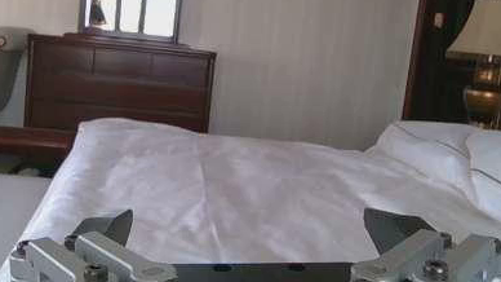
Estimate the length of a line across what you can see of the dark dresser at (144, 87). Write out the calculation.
Actual size ≈ 112.6 cm
Edge pixels: (27, 78), (211, 93)
Apparent size = √((211 - 27)² + (93 - 78)²) = 185 px
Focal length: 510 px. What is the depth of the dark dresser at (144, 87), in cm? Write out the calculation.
Depth = focal length × actual size / apparent size = 510 × 112.6 / 185 = 310.4 cm
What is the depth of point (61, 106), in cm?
311.2
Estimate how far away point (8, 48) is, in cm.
281.9
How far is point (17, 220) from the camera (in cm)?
125.4
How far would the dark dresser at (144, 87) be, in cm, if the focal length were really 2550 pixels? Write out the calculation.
Depth = focal length × actual size / apparent size = 2550 × 112.6 / 185 = 1552.1 cm
